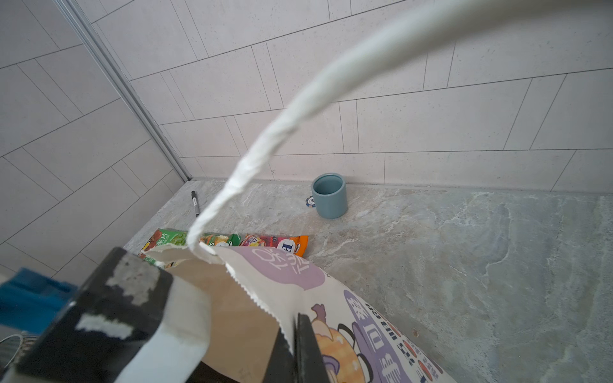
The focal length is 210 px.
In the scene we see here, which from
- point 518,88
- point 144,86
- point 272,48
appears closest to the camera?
point 518,88

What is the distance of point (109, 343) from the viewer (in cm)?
6.5

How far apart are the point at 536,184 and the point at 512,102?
7.22 inches

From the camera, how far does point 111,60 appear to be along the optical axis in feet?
2.013

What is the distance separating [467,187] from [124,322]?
0.619 meters

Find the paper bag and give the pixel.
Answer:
[278, 270]

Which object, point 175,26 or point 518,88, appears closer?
point 518,88

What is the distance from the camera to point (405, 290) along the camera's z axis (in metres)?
0.358

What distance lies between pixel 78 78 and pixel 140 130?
176mm

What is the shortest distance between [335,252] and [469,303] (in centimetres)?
22.1

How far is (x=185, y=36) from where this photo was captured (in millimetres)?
498

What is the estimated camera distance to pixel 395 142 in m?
0.486

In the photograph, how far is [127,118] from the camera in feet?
2.242

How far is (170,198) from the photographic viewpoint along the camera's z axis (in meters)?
0.826

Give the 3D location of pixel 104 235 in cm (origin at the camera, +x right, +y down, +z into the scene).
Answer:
(-57.9, 8.1, 65.1)

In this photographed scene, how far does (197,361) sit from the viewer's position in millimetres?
80

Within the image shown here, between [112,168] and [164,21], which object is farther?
[112,168]

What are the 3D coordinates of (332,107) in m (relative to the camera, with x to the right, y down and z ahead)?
(0.083, -0.209, 0.486)
